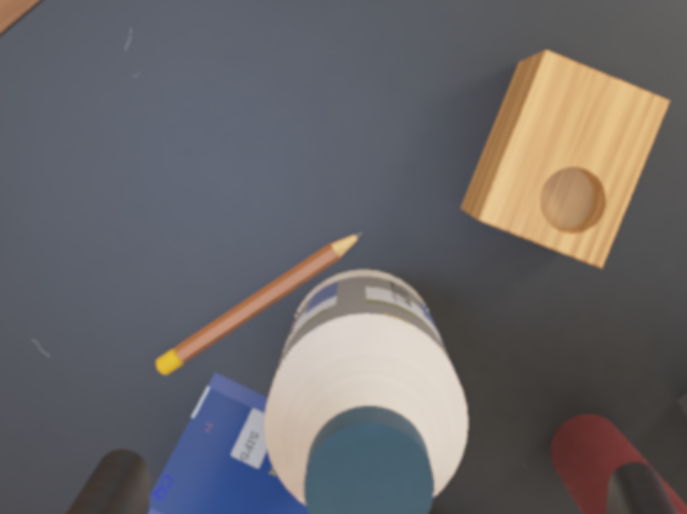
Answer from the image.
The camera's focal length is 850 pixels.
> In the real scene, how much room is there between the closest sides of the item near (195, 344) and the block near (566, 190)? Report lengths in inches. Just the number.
1.5
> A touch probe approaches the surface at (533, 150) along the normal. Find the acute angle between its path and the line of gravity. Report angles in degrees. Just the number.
0
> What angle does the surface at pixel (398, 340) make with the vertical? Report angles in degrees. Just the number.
28
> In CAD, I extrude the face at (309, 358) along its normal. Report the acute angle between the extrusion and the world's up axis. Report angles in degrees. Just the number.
61
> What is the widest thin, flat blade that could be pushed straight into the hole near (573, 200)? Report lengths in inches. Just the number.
0.9
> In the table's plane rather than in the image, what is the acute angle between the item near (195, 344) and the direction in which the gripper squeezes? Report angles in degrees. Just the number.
35
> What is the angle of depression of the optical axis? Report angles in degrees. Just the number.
82
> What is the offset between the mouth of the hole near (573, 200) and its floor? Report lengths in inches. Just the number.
0.6
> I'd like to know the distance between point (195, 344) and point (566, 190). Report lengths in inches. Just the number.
5.9
